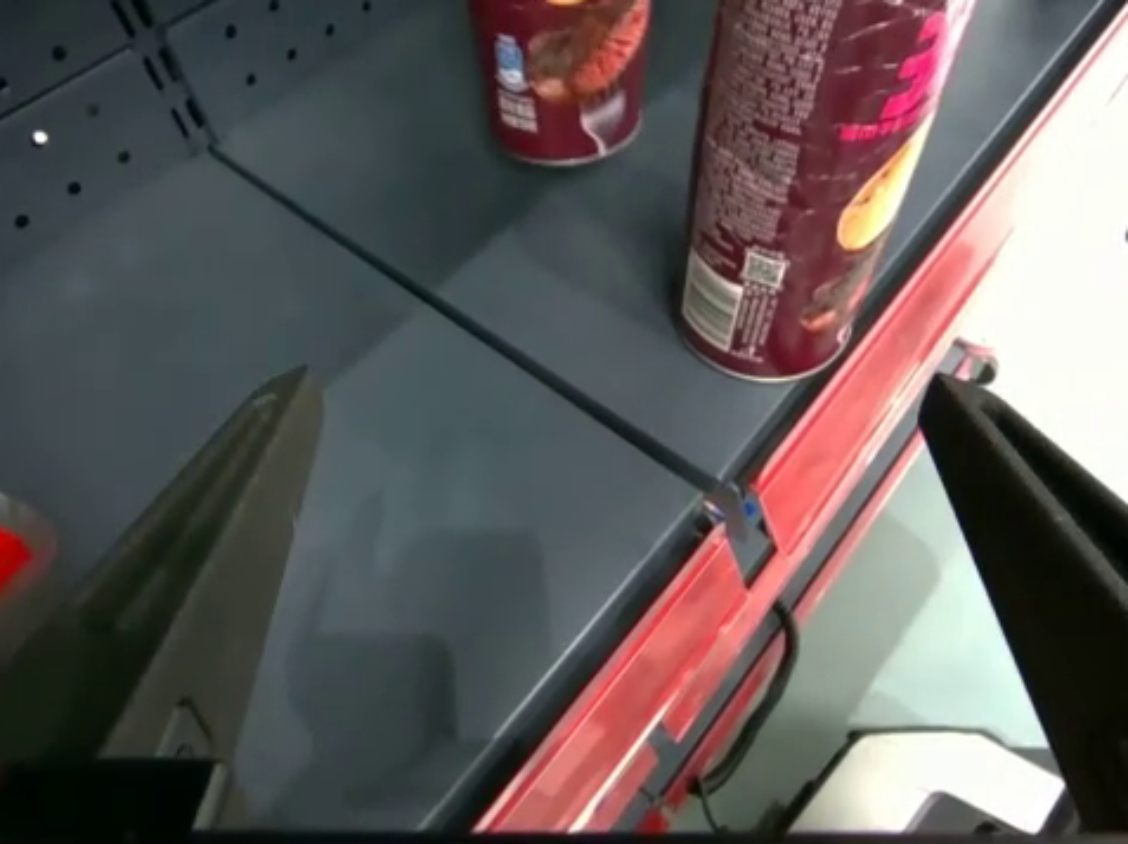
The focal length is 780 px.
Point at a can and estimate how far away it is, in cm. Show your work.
Pixel: (561, 43)
Edge pixels: (485, 79), (642, 79)
Span in the image = 642 - 485 = 157 px
Physical span: about 6.4 cm
Depth = focal length * physical span / span in the image = 780 * 6.4 / 157 = 31.8 cm
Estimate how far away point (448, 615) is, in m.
0.244
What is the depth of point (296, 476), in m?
0.117
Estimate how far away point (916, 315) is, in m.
0.317
